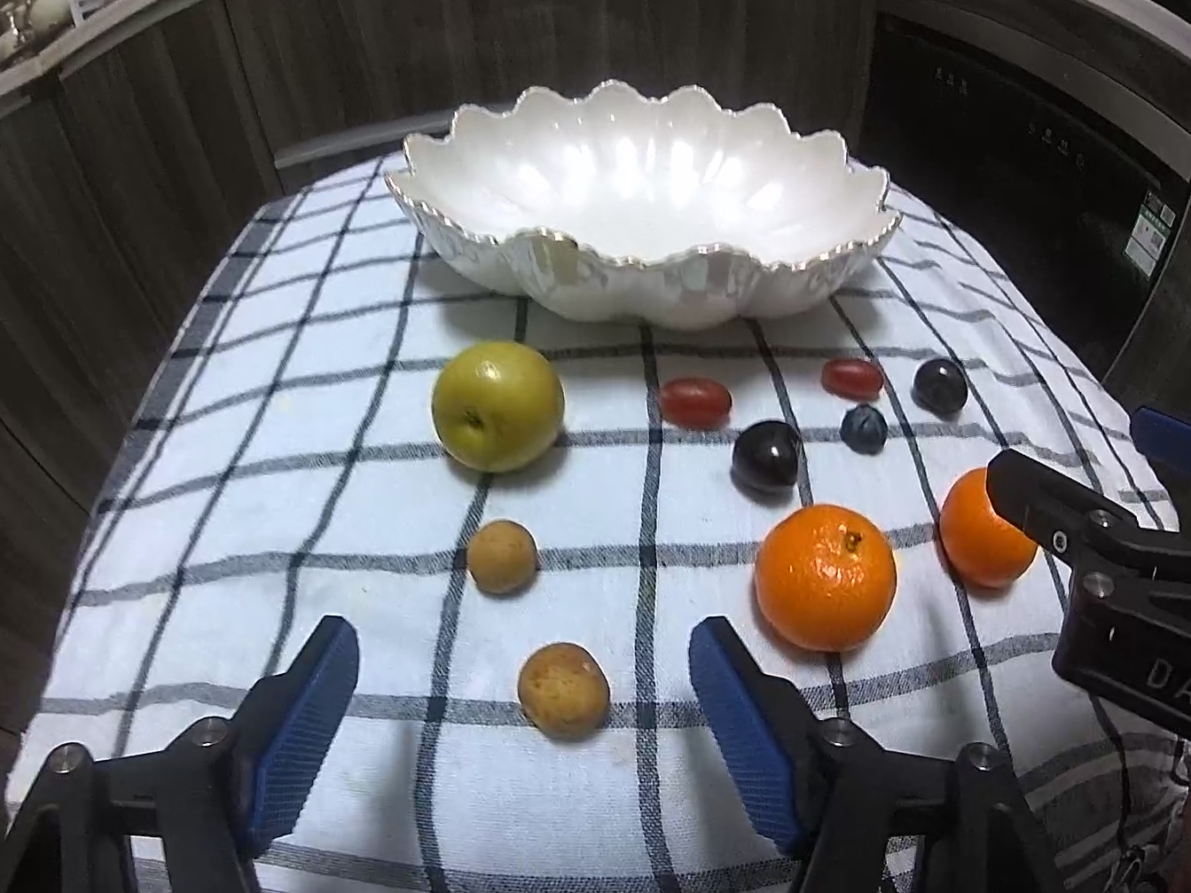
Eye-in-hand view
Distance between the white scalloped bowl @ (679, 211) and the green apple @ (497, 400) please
Roughly 0.234 m.
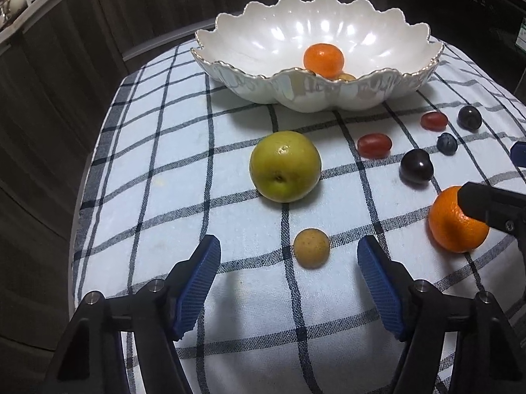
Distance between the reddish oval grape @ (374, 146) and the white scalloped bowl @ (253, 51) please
Roughly 0.221 m.
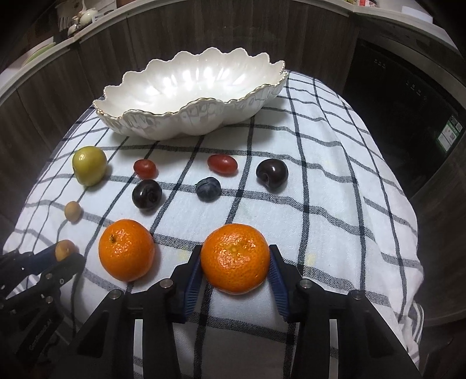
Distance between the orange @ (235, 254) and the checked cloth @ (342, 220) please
Roughly 0.104 m.
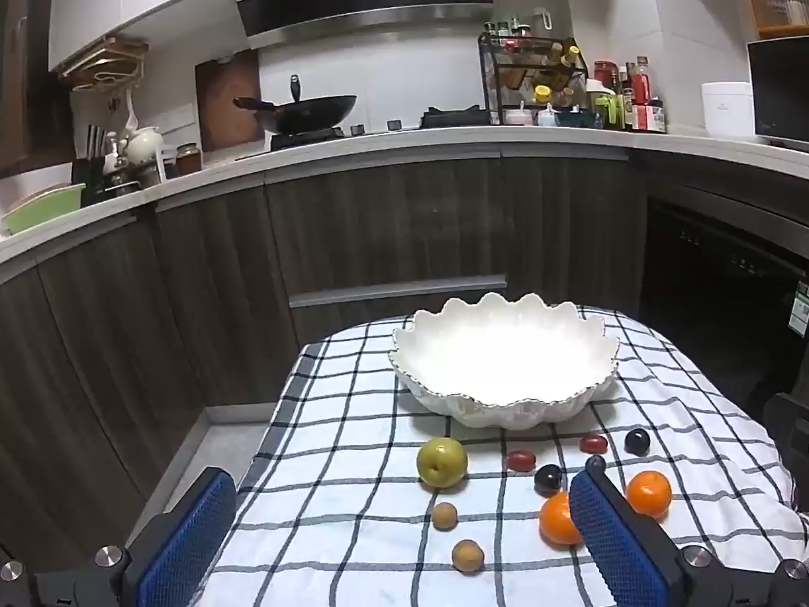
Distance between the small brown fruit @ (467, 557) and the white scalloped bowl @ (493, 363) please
Roughly 0.319 m.
